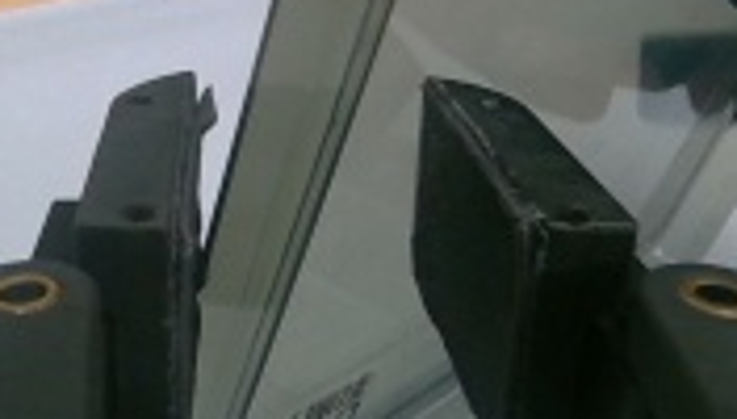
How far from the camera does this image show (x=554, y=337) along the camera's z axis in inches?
3.20

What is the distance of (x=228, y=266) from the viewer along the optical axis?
0.117m

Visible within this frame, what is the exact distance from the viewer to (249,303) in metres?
0.118

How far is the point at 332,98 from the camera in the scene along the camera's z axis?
102 mm

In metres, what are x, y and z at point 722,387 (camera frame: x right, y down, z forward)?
(0.024, 0.012, 0.068)

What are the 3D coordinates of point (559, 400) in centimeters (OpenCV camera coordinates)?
(1.6, 1.6, 8.4)

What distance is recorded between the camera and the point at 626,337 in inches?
3.05

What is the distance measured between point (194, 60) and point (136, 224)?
218 millimetres

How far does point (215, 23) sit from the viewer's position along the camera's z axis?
0.303m

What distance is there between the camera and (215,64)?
29.1 cm

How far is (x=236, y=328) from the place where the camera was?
119 mm

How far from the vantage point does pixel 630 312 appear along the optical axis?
3.08 inches

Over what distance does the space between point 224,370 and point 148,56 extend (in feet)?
0.589

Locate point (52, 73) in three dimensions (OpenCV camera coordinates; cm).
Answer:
(-9.2, -3.9, 25.3)

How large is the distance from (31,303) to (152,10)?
238 millimetres
